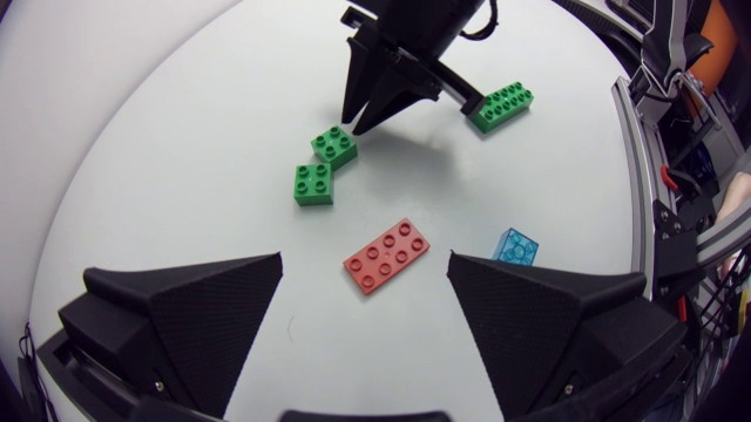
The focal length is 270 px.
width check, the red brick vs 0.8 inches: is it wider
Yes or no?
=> yes
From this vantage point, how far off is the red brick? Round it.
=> 8 inches
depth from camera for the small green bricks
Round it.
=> 9 inches
